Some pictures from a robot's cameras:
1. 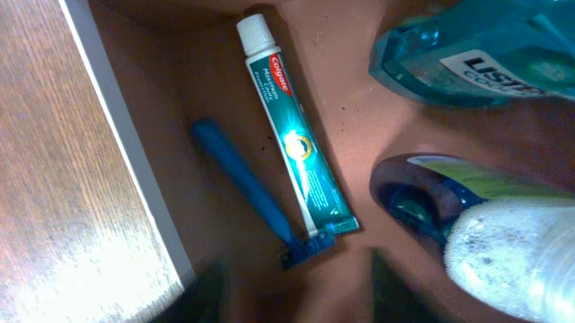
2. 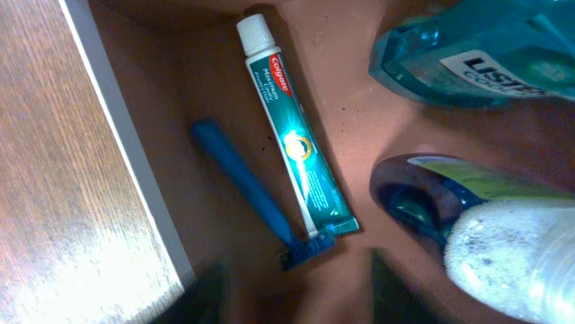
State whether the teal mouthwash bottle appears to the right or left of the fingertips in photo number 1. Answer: Right
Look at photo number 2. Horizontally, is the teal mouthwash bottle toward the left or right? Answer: Right
